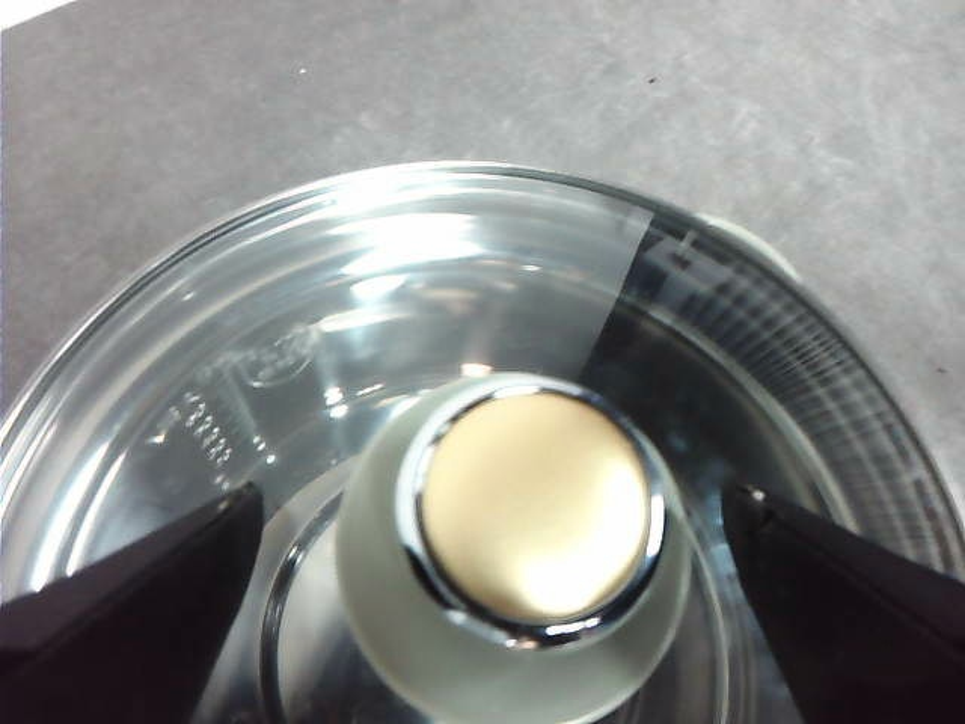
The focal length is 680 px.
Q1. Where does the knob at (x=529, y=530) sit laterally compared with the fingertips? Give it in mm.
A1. Right: 6 millimetres.

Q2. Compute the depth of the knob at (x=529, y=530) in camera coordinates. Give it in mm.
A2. Roughly 118 millimetres.

